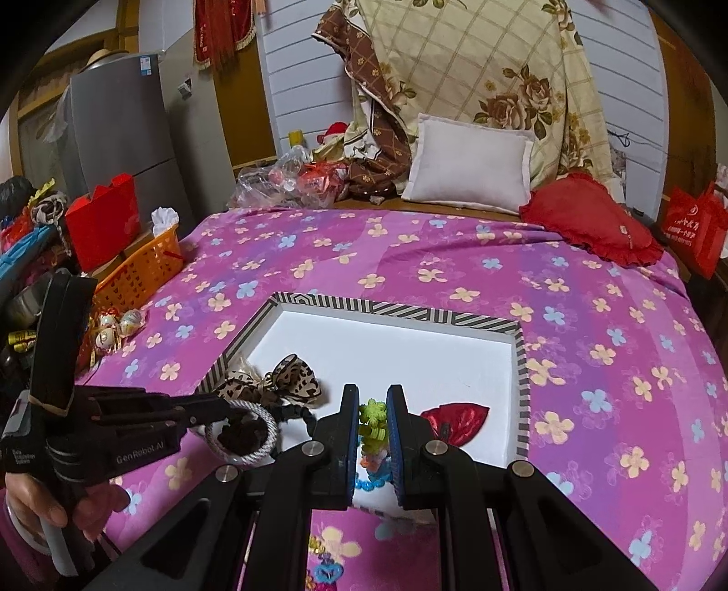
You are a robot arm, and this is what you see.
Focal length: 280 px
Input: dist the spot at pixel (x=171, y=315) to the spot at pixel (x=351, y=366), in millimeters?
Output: 379mm
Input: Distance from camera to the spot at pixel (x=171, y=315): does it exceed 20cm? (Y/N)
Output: Y
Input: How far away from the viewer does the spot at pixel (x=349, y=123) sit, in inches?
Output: 36.7in
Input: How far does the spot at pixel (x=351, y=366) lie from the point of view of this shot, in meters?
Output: 0.312m
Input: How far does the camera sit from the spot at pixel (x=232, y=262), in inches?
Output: 22.4in
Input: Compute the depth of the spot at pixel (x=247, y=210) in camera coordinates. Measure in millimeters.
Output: 823mm
